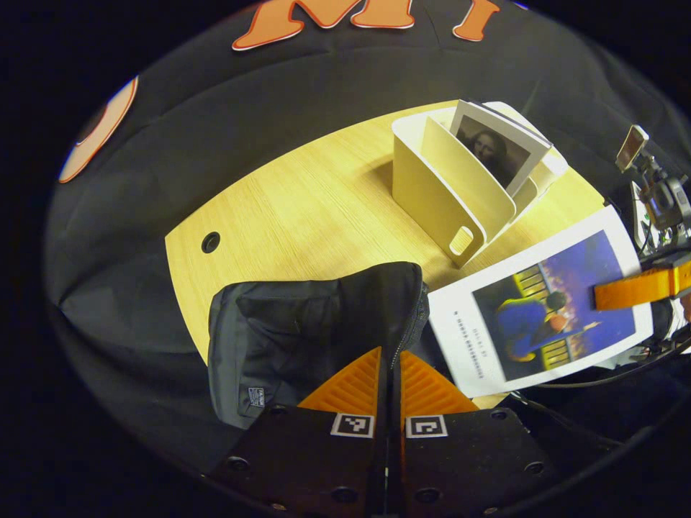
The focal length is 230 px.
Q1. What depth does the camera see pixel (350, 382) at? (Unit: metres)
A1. About 0.094 metres

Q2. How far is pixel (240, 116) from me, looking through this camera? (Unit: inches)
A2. About 13.3 inches

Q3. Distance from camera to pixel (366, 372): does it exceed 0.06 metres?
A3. Yes

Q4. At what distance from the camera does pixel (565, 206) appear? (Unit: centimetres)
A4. About 36.0 centimetres

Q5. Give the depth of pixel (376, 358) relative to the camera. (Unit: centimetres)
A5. About 11.7 centimetres

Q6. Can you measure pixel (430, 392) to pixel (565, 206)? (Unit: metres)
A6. About 0.616 metres

